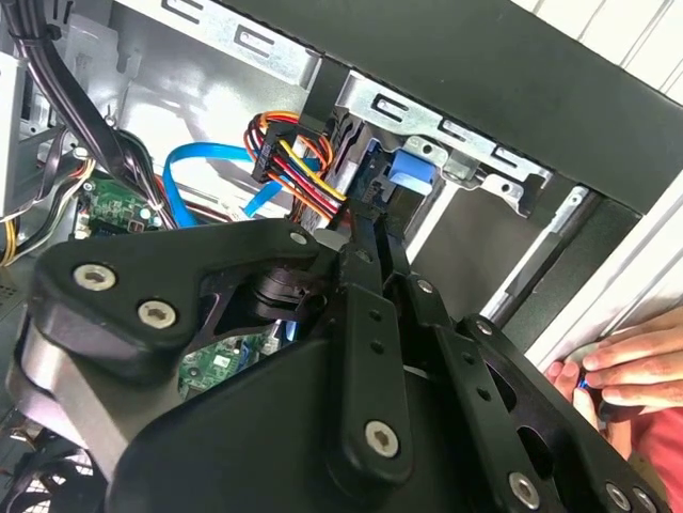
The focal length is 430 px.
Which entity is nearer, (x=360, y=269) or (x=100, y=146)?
(x=360, y=269)

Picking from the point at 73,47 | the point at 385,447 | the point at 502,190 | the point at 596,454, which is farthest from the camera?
the point at 73,47

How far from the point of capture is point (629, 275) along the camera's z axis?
38.4cm

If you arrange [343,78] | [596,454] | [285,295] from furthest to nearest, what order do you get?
[343,78]
[285,295]
[596,454]

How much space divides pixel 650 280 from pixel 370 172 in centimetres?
35.7

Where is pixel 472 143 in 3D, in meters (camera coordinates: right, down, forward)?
(0.046, -0.038, 0.146)

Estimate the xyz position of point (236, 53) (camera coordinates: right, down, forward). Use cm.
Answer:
(-3.2, -6.2, 13.0)

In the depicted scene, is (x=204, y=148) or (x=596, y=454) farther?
(x=204, y=148)

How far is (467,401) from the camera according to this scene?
7.9cm

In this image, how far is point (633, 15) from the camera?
0.937ft

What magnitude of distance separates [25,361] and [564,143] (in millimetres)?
158

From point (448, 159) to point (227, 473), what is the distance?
0.455 feet

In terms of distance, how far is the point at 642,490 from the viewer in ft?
0.265

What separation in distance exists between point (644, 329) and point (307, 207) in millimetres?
354

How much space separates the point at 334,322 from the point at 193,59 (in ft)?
0.848

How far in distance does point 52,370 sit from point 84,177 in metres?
0.267

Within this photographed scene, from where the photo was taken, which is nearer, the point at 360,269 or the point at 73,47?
the point at 360,269

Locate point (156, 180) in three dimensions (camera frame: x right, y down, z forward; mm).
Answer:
(-109, -44, 251)

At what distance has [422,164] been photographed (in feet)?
0.531

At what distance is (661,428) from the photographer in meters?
0.552

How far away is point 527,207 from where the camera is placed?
0.533ft

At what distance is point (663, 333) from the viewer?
1.223ft

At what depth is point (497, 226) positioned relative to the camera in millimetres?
227
